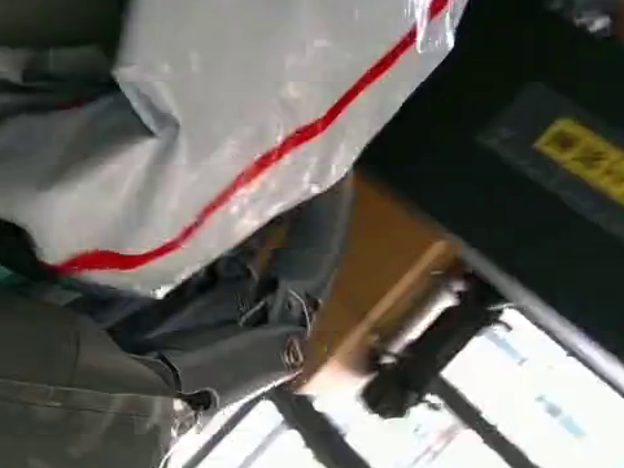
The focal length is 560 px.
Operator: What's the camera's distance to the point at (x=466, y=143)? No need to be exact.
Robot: 13 in.
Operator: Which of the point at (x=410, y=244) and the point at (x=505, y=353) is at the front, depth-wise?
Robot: The point at (x=410, y=244).
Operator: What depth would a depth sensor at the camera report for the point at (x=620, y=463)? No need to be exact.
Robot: 93 in.
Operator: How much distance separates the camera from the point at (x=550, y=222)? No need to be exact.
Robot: 12 in.
